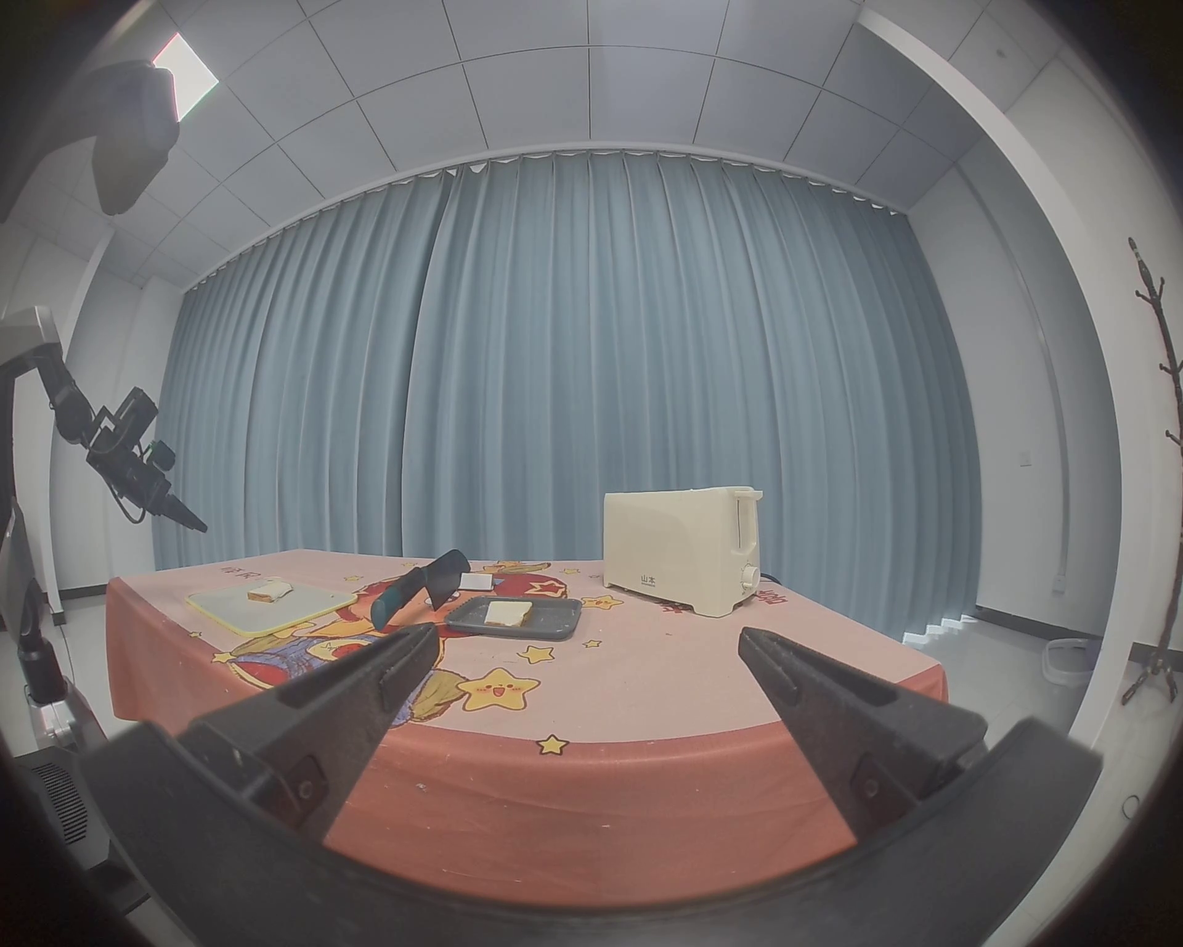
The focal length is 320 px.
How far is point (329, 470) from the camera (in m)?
1.279
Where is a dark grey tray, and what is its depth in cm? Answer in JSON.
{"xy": [552, 619], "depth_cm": 36.9}
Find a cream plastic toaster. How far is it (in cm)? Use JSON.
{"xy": [687, 547], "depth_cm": 39.5}
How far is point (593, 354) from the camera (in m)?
1.277
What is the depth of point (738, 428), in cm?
126.7
